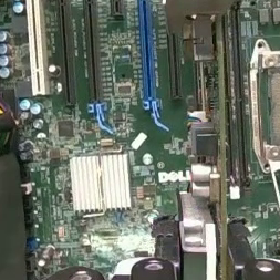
The camera is separated from the motherboard @ (114, 71) by 333 millimetres.
Of the spot at (107, 217) and the spot at (2, 167), the one nearer the lens is the spot at (2, 167).
The photo places the spot at (92, 106) at a depth of 327 millimetres.
From where the picture was taken, the spot at (104, 193) is about 339 millimetres away.
The spot at (160, 177) sits 340 millimetres from the camera.
The camera is separated from the spot at (116, 212) by 345 millimetres.
Relative to the camera, the spot at (154, 78) sits at a depth of 330 millimetres.
